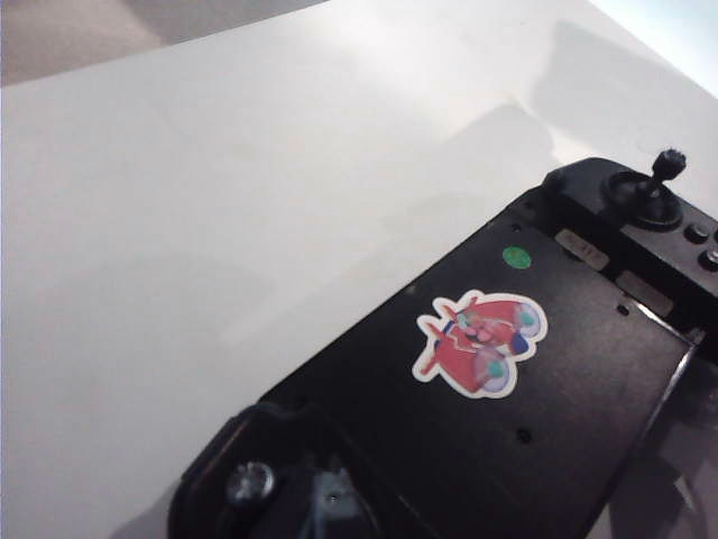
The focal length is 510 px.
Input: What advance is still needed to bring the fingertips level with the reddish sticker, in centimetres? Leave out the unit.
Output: 6.4
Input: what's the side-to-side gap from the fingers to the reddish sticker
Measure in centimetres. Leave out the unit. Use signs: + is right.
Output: +4.4
